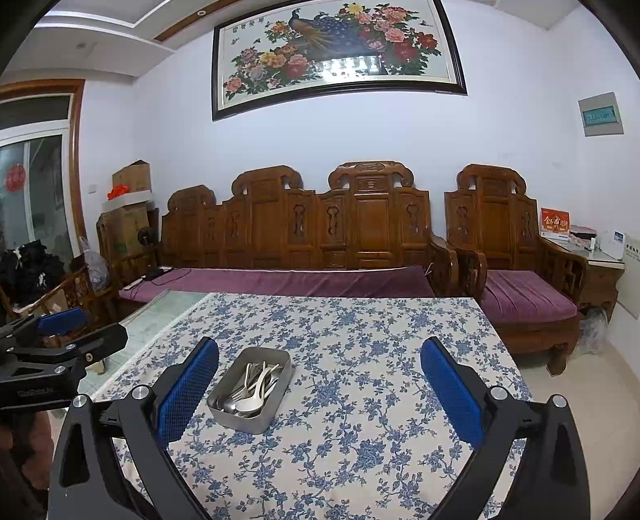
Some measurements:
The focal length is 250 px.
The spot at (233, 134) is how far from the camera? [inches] 63 inches or so.
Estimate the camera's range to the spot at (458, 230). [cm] 135 centimetres.
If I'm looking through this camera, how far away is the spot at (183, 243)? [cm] 184 centimetres from the camera.
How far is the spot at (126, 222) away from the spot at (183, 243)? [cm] Best guess: 56 centimetres.
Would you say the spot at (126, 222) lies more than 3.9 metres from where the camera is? No.
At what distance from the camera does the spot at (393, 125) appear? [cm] Approximately 135 centimetres.
